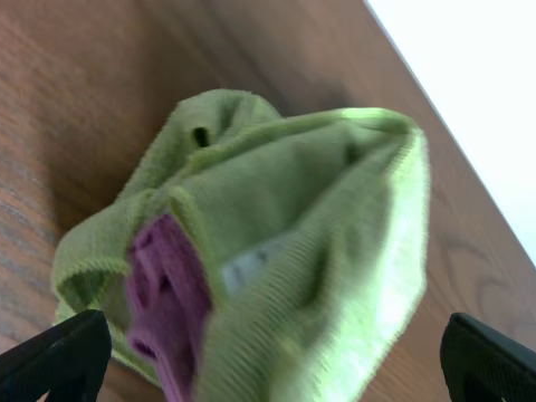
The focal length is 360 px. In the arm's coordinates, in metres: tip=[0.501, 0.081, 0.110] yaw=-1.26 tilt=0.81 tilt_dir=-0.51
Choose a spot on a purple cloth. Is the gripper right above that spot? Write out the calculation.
Purple cloth: pixel (165, 285)
Where the gripper would land: (233, 316)
Error right in the picture ≈ -0.004 m
Error up in the picture ≈ 0.003 m
Picture right, in the arm's axes = (cos(yaw), sin(yaw)) = (cos(-1.26), sin(-1.26)) = (0.306, -0.952)
Picture up, in the arm's axes = (-sin(yaw), cos(yaw)) = (0.952, 0.306)
Move = error right · picture right + error up · picture up = -0.004 · (0.306, -0.952) + 0.003 · (0.952, 0.306) = (0.002, 0.005) m
Target = tip + move = (0.501, 0.081) + (0.002, 0.005) = (0.503, 0.086) m
Length of the move = √(0.002² + 0.005²) = 0.005 m
Lined up (within 0.02 m)? 0.005 < 0.02, so yes
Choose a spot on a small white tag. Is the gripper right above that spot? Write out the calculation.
Small white tag: pixel (240, 269)
Where the gripper would land: (233, 316)
Error right in the picture ≈ 0.014 m
Error up in the picture ≈ 0.011 m
Picture right, in the arm's axes = (cos(yaw), sin(yaw)) = (cos(-1.26), sin(-1.26)) = (0.306, -0.952)
Picture up, in the arm's axes = (-sin(yaw), cos(yaw)) = (0.952, 0.306)
Move = error right · picture right + error up · picture up = 0.014 · (0.306, -0.952) + 0.011 · (0.952, 0.306) = (0.015, -0.010) m
Target = tip + move = (0.501, 0.081) + (0.015, -0.010) = (0.516, 0.071) m
Length of the move = √(0.015² + (-0.010)²) = 0.018 m
Lined up (within 0.02 m)? 0.018 < 0.02, so yes
